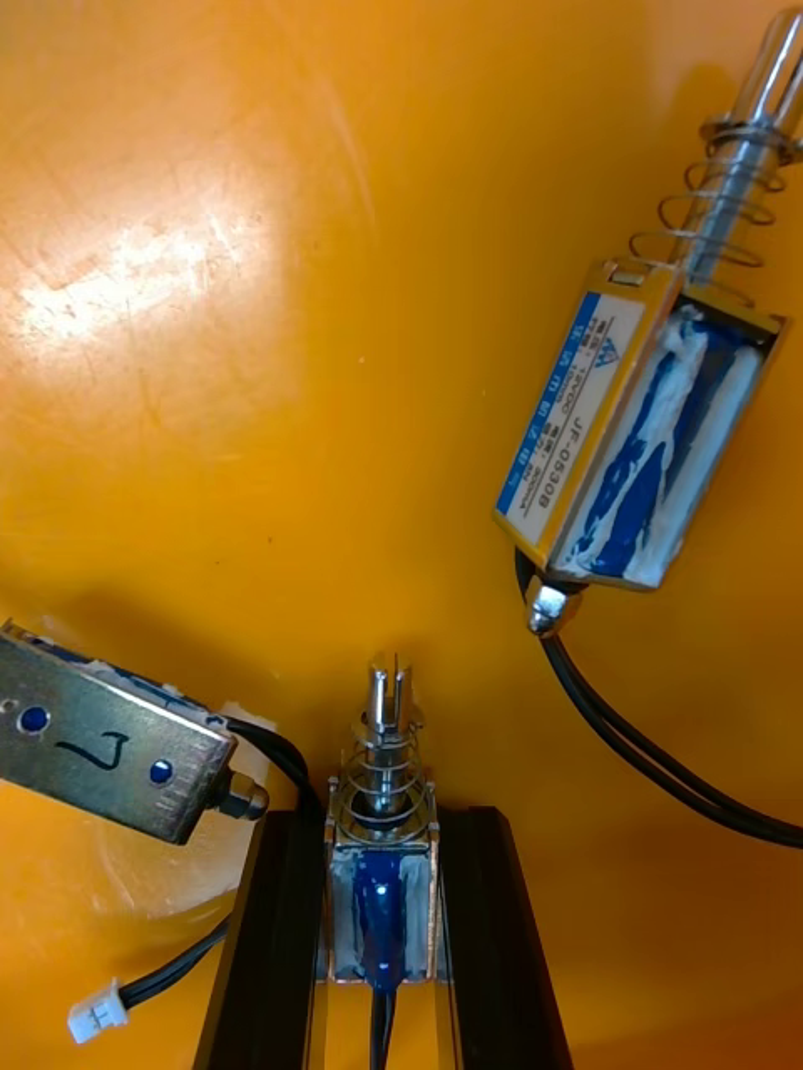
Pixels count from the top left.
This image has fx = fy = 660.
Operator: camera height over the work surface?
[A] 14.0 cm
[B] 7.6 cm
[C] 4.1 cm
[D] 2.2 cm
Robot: B
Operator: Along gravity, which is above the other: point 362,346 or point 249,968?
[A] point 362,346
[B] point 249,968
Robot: B
